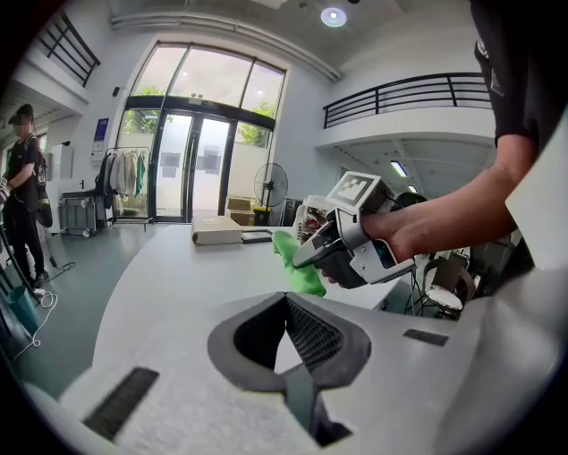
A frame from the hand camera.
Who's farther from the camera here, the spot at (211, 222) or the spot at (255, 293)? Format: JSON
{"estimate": "spot at (211, 222)"}
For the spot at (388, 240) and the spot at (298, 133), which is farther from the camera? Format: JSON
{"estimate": "spot at (298, 133)"}
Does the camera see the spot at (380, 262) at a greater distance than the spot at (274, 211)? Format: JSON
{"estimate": false}
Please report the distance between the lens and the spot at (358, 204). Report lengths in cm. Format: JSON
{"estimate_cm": 15.9}
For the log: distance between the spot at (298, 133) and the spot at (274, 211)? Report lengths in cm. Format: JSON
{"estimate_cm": 212.7}
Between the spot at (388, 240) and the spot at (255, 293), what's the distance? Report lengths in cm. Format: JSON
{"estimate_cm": 23.2}
